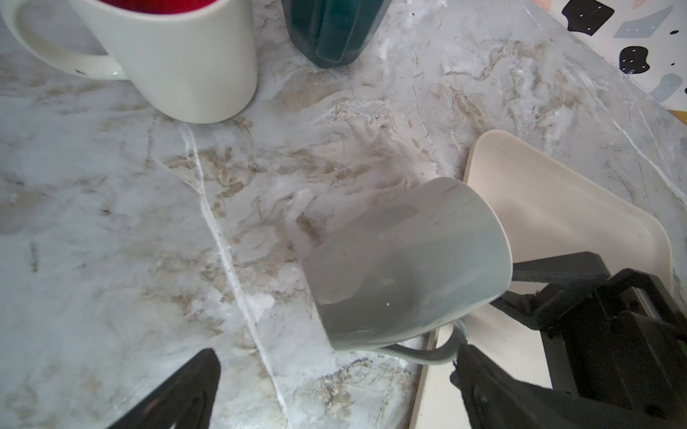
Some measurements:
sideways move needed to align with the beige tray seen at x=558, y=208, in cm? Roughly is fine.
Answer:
Around 22 cm to the right.
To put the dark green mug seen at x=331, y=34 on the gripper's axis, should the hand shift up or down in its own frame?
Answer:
You'd move up.
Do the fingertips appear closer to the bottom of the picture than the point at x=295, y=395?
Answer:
No.
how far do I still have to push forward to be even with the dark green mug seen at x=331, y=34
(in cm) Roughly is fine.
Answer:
That'd be 9 cm.
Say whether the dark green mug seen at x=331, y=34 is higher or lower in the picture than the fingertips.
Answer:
The dark green mug seen at x=331, y=34 is higher in the picture.
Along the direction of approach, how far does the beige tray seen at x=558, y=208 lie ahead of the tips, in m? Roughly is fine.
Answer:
0.16 m more.
